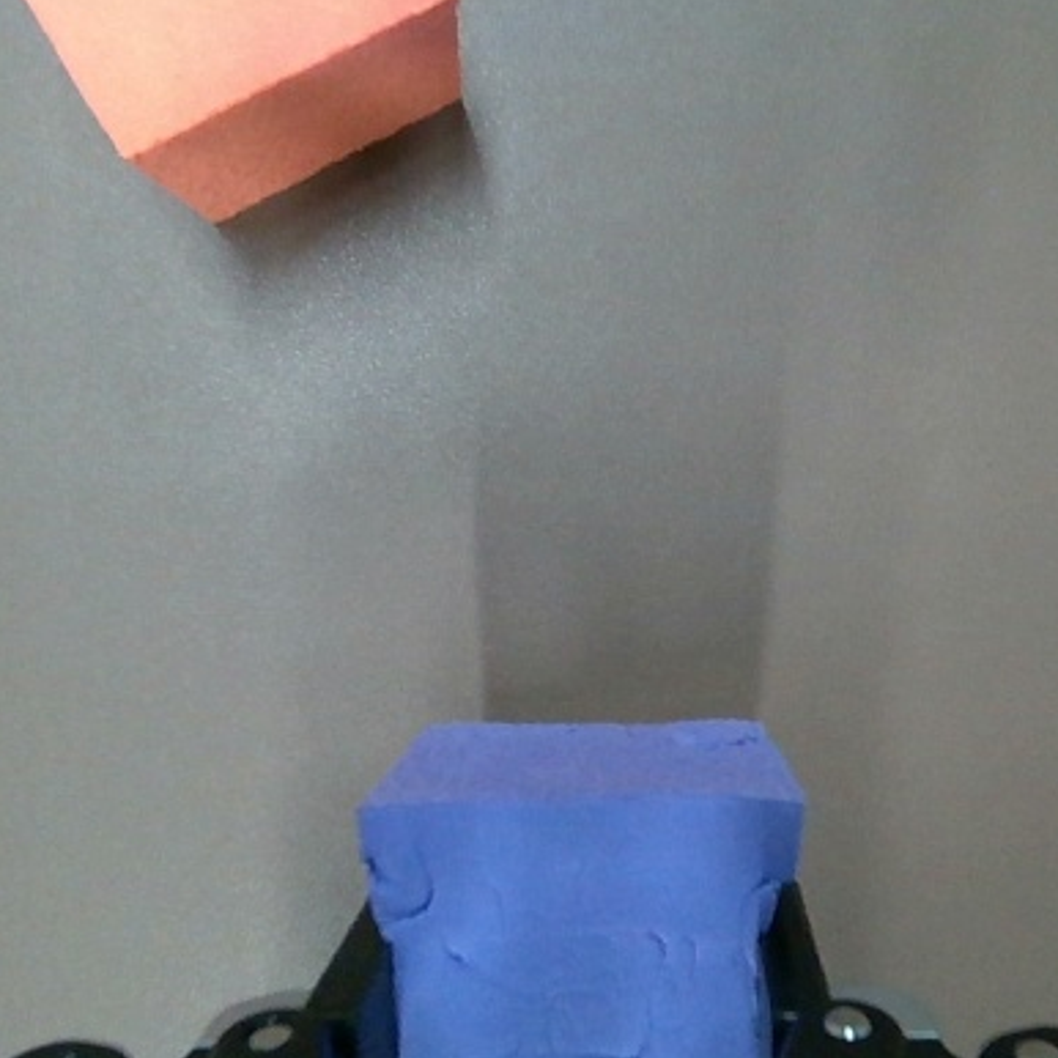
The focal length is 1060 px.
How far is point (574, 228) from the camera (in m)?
0.229
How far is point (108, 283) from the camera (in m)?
0.216
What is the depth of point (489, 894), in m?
0.135
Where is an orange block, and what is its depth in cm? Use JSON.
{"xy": [250, 28], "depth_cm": 16.1}
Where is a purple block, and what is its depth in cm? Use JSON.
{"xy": [574, 878], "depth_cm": 13.6}
